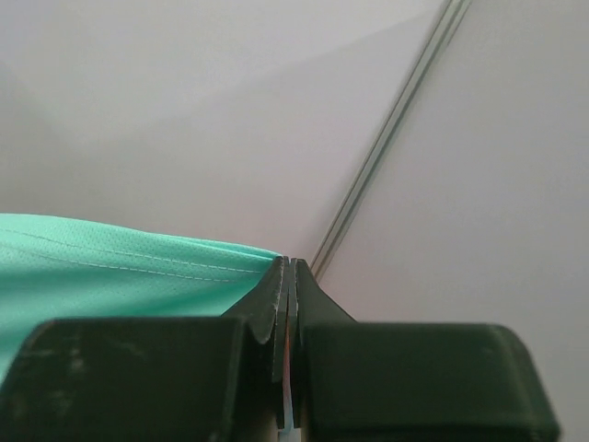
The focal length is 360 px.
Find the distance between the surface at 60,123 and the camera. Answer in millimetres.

~667 mm

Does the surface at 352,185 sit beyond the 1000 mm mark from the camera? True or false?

false

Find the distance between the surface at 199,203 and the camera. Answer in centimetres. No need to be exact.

~78 cm

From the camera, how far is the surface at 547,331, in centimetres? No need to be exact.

~40 cm

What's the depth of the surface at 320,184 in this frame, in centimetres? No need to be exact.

~80 cm

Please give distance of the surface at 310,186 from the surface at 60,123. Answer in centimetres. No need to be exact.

~50 cm

